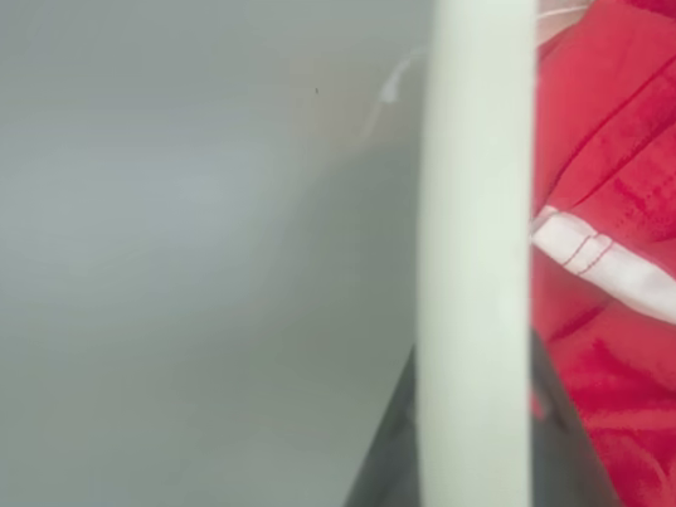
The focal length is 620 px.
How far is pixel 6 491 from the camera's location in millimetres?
302

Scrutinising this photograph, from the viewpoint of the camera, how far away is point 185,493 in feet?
0.969

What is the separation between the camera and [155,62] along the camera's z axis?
0.294m

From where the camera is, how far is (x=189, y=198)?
0.294 meters

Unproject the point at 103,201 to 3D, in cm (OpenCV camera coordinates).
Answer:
(-9.8, -2.1, 29.7)

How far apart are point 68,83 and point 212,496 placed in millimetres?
191

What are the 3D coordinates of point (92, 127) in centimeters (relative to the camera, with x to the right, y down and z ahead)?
(-10.2, -5.3, 29.7)

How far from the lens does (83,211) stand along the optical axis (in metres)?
0.298

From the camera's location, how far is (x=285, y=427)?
0.292m

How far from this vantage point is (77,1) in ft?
0.974

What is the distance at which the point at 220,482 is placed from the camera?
0.294 metres

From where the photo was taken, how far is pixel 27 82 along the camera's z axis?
0.300 meters

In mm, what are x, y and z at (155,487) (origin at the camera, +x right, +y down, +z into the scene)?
(-81, 106, 297)
